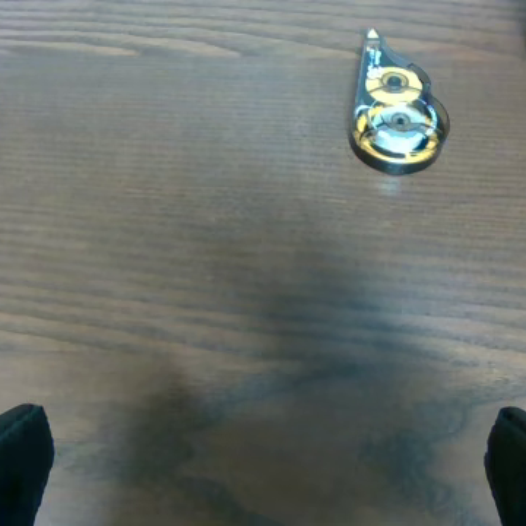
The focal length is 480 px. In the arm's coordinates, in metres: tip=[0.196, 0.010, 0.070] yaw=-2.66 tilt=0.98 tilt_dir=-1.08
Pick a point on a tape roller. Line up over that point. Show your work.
Tape roller: at (399, 129)
Going straight down, the gripper lands at: (266, 476)
Error right in the image ≈ 0.063 m
Error up in the image ≈ 0.152 m
Image right, in the arm's axes = (cos(yaw), sin(yaw)) = (cos(-2.66), sin(-2.66)) = (-0.886, -0.463)
Image up, in the arm's axes = (-sin(yaw), cos(yaw)) = (0.463, -0.886)
Move = error right × image right + error up × image up = 0.063 × (-0.886, -0.463) + 0.152 × (0.463, -0.886) = (0.015, -0.164) m
Goal = tip + move = (0.196, 0.010) + (0.015, -0.164) = (0.211, -0.154) m
Length of the move = √(0.015² + (-0.164)²) = 0.165 m
Lined up before the move (within 0.02 m)? 0.165 ≥ 0.02, so no
